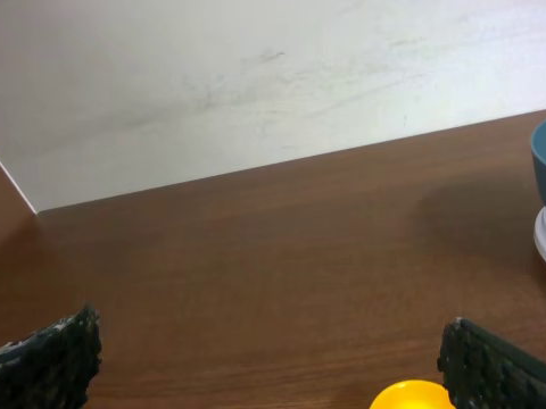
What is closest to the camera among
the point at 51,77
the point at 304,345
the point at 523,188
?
the point at 304,345

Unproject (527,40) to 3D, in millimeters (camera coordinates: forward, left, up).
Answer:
(512, -359, 232)

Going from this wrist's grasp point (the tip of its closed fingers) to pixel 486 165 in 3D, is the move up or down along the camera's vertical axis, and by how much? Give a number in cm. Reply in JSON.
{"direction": "up", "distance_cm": 8.4}

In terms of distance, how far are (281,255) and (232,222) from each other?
11.5 cm

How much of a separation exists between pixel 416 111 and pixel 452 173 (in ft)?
0.491

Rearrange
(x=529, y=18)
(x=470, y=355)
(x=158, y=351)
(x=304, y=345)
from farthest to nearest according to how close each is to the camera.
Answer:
1. (x=529, y=18)
2. (x=158, y=351)
3. (x=304, y=345)
4. (x=470, y=355)

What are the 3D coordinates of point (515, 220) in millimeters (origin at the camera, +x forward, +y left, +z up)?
(361, -241, -16)

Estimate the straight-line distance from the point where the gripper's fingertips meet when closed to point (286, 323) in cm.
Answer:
24.1

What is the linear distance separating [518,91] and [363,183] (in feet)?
0.947

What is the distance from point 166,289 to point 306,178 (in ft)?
0.846

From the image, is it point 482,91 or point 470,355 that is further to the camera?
point 482,91

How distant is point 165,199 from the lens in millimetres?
623

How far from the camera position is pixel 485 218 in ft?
1.233

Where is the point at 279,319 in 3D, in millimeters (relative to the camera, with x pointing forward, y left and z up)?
(330, -6, -103)

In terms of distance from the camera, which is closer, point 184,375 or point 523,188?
point 184,375

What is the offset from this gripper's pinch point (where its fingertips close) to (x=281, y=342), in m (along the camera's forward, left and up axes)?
(0.213, -0.007, -0.082)

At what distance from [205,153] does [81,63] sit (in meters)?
0.233

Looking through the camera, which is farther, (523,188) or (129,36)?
(129,36)

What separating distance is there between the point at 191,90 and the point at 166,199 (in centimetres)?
18.3

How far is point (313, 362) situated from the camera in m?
0.283

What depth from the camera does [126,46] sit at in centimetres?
55.4

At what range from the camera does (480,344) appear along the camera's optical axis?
8.2 cm

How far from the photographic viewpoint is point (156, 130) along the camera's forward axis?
61.9cm

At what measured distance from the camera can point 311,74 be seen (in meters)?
0.557

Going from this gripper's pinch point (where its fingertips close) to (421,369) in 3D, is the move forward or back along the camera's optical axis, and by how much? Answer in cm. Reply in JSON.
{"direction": "forward", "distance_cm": 16.1}

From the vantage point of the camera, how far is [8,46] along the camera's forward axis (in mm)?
565

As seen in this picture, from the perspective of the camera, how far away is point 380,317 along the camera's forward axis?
0.304m
